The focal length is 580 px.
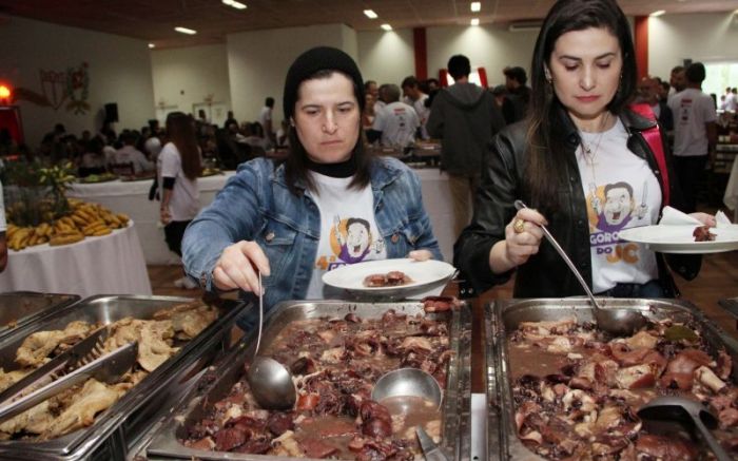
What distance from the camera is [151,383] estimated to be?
1.13 metres

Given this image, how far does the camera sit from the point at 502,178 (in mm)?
1758

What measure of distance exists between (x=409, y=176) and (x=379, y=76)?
555 inches

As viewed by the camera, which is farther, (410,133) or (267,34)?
(267,34)

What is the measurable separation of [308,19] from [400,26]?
3317 mm

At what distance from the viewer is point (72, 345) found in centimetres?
147

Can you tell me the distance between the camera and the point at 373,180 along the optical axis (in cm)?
194

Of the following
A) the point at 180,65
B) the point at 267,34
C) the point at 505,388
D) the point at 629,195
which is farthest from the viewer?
the point at 180,65

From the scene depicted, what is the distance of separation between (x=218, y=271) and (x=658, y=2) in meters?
14.2

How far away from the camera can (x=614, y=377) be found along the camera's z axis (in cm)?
117

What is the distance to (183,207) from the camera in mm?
5160

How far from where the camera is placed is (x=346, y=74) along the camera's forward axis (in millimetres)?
1740

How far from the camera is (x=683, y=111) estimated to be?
686 centimetres

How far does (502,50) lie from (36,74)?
35.8 ft

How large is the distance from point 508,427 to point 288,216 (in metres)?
1.09

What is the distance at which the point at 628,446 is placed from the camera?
0.92m

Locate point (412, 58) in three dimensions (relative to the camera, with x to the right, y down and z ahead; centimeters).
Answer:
(116, -457, 1546)

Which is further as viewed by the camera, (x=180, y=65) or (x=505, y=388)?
(x=180, y=65)

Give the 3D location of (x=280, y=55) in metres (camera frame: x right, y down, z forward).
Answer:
(-2.07, -4.11, 13.63)

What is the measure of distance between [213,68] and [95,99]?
4661mm

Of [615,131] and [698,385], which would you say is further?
[615,131]

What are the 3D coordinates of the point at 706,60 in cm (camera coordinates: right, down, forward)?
(882, -443, 1516)

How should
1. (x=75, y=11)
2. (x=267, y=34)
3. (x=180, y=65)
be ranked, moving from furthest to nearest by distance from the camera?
(x=180, y=65)
(x=267, y=34)
(x=75, y=11)
